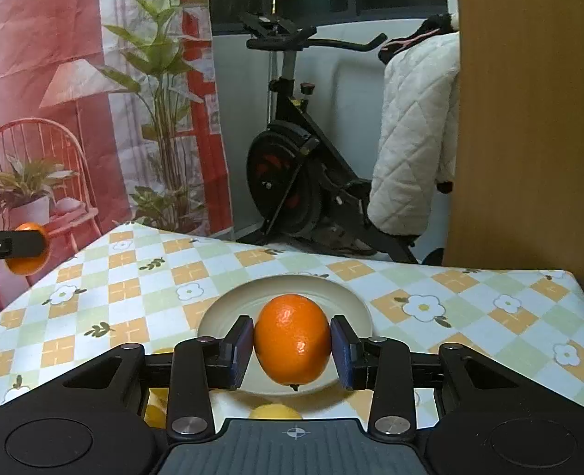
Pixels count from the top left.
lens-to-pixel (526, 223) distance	19in
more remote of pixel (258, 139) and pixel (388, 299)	pixel (258, 139)
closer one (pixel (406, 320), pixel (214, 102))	pixel (406, 320)
